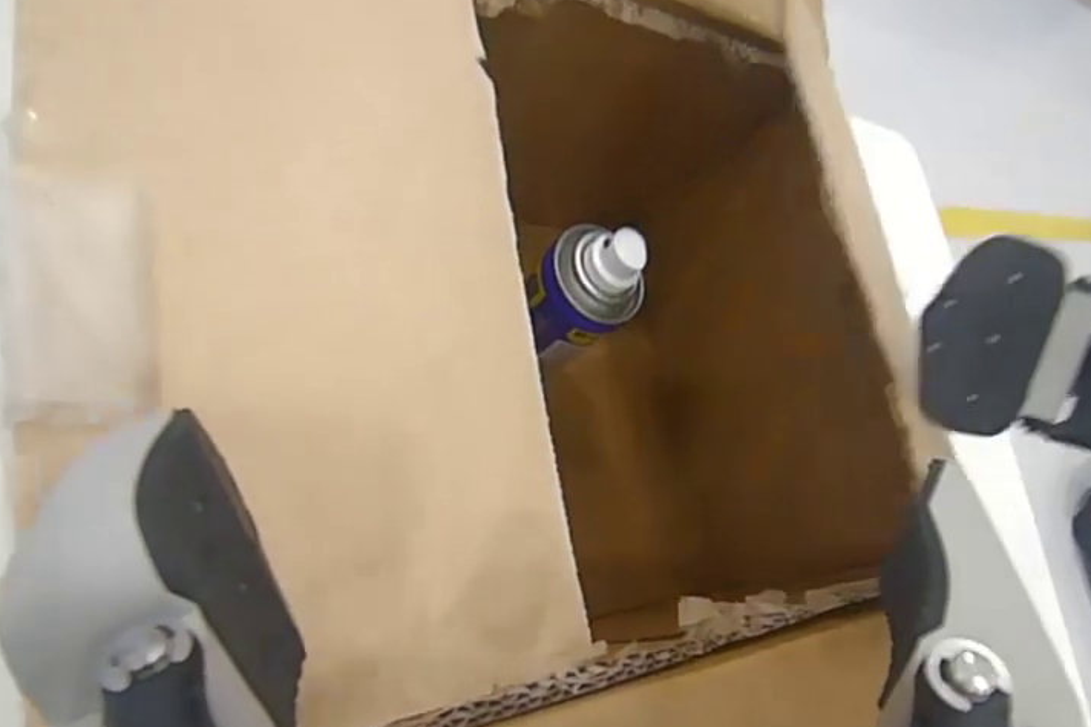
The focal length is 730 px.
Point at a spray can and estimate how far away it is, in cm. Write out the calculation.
Position in the image: (595, 281)
Edge pixels: (584, 341), (593, 223)
Apparent size = √((593 − 584)² + (341 − 223)²) = 118 px
True size ≈ 6.0 cm
Depth = focal length × true size ÷ apparent size = 730 × 6.0 ÷ 118 = 37.1 cm
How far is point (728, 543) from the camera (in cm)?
40.3
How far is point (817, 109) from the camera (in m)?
0.324
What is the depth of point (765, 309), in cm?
37.1
